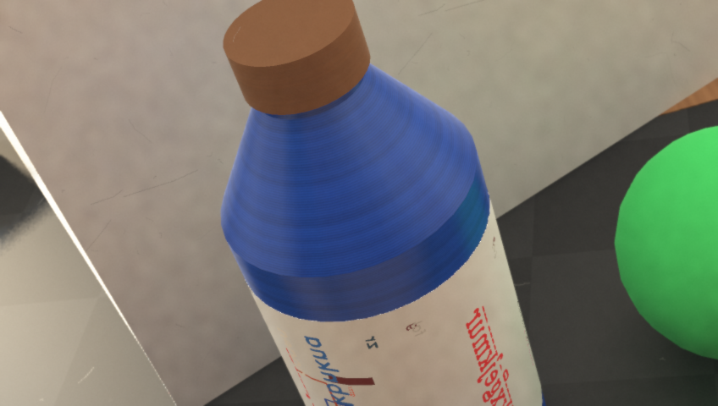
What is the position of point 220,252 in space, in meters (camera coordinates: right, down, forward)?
(-0.043, 0.015, 0.357)

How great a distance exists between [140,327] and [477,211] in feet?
0.430

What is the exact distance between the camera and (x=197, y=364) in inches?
14.71

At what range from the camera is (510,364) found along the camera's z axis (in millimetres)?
300

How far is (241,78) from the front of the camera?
0.819ft

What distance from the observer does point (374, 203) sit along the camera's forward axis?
0.255m

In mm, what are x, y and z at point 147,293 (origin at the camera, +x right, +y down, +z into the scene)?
(-64, 27, 351)

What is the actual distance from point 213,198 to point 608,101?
0.151m

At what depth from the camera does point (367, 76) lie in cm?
25.9

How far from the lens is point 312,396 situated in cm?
29.9

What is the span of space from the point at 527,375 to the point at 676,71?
0.161 meters

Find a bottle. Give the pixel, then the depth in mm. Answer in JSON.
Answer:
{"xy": [366, 224], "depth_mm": 255}

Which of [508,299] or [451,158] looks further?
[508,299]

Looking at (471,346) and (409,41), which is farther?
(409,41)

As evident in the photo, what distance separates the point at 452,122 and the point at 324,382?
72mm

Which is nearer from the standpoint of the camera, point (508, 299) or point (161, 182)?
point (508, 299)

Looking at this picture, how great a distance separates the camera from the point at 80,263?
0.459 metres

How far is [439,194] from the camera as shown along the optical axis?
0.855 ft
